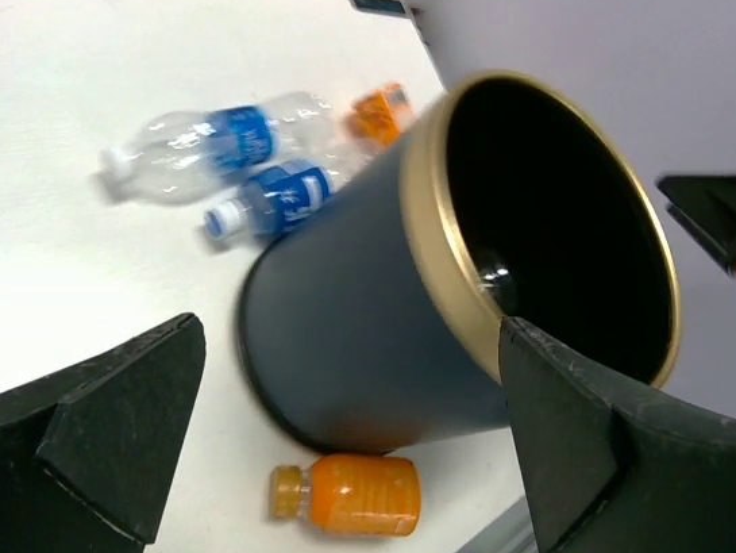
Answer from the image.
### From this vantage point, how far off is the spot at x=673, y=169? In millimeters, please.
638 mm

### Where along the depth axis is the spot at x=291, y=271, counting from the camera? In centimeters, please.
40.3 cm

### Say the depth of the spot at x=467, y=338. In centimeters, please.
26.5 cm

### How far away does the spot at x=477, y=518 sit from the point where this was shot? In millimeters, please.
550 mm

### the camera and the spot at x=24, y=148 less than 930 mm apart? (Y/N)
Y

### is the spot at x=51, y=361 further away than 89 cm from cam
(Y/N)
N

